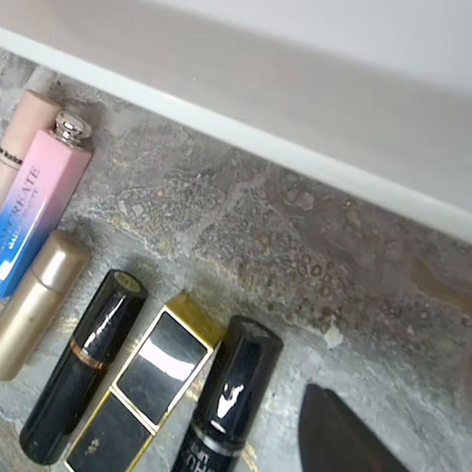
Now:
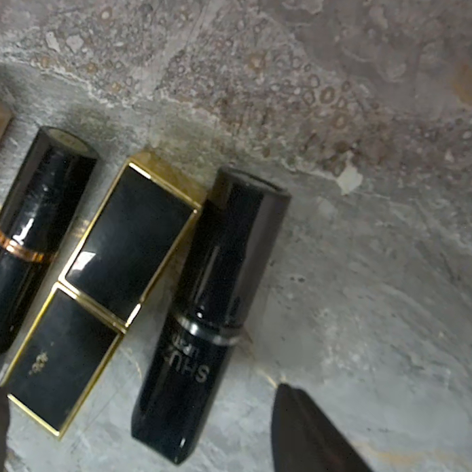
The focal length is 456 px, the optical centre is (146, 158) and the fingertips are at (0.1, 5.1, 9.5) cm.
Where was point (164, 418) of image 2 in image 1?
out of view
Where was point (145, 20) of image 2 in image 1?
[187, 200]
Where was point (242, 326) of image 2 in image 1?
[244, 442]
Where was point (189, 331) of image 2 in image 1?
[202, 441]
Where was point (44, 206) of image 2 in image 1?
[106, 329]
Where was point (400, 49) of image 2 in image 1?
[370, 244]
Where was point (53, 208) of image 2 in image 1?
[112, 331]
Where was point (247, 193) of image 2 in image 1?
[251, 340]
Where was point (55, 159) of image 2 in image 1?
[116, 297]
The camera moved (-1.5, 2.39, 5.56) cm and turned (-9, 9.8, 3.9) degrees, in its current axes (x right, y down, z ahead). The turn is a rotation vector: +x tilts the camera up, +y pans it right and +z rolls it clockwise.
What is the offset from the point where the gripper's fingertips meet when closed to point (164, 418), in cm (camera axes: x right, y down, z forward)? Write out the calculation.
In image 1: out of view, so can't triangulate
Depth ≈ 12.4 cm
Right of the camera ≈ 0.5 cm
Down from the camera ≈ 6.6 cm
Offset = (right, down, depth) − fingertips = (0.5, 6.6, 12.4) − (0.1, 5.1, 9.5) = (0.4, 1.5, 2.9) cm
Is that point where the fingertips would close? no
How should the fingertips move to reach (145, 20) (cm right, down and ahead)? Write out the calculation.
In image 1: (187, 200)
Lens distortion: small, but non-square pixels can throw off triangulation
Depth ≈ 13.3 cm
Right of the camera ≈ 0.0 cm
Down from the camera ≈ -3.8 cm
Offset = (right, down, depth) − fingertips = (0.0, -3.8, 13.3) − (0.1, 5.1, 9.5) = (-0.1, -8.9, 3.8) cm
Is that point where the fingertips would close? no
